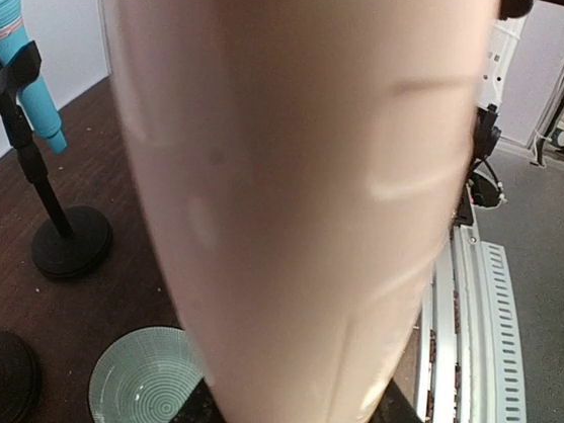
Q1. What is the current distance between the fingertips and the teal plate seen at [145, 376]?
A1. ~0.214 meters

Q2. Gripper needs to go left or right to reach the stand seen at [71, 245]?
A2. left

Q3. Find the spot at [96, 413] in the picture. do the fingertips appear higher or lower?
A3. higher

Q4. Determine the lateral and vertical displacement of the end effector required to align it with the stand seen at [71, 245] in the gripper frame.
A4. left by 0.258 meters / down by 0.108 meters

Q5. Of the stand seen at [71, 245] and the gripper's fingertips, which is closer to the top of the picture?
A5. the stand seen at [71, 245]

